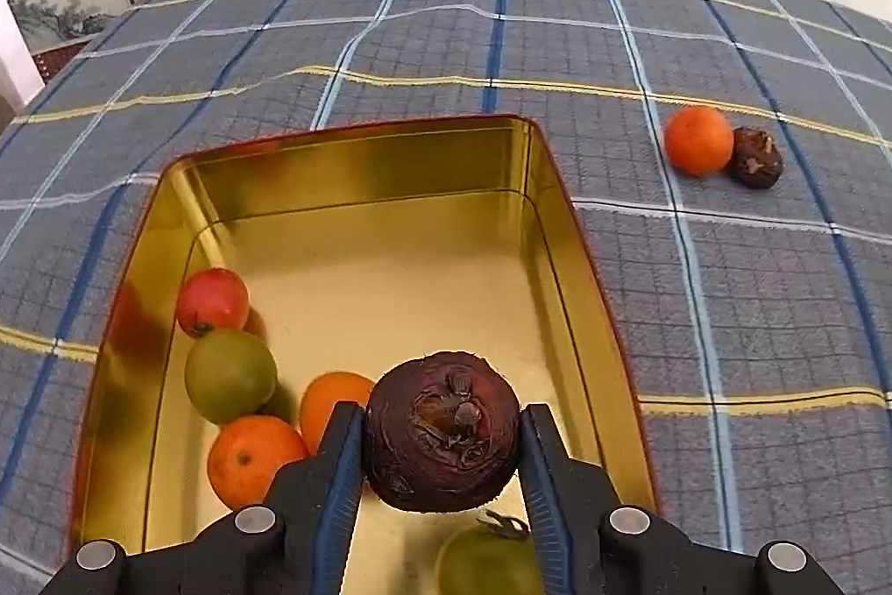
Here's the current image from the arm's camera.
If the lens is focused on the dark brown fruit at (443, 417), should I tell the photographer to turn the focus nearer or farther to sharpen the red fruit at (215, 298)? Farther.
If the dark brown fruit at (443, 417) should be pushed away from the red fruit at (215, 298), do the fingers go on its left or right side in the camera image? Left.
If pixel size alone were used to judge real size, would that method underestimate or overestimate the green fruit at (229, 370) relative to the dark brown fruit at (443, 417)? Underestimate.
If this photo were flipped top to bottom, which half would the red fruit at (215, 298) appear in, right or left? Left.
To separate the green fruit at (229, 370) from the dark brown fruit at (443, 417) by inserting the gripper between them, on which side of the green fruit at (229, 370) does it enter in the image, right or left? Right.
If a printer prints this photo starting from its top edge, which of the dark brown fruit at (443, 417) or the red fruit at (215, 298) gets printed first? The red fruit.
